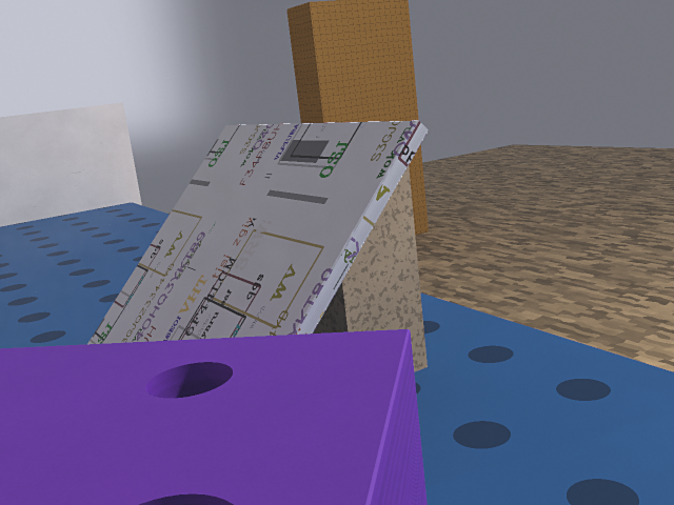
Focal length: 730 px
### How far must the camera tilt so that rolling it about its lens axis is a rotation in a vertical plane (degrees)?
14°.

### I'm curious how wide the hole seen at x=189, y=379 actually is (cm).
1.7 centimetres.

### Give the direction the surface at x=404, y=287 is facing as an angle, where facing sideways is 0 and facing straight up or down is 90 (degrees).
0°.

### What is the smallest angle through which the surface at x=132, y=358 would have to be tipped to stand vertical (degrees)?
90°.

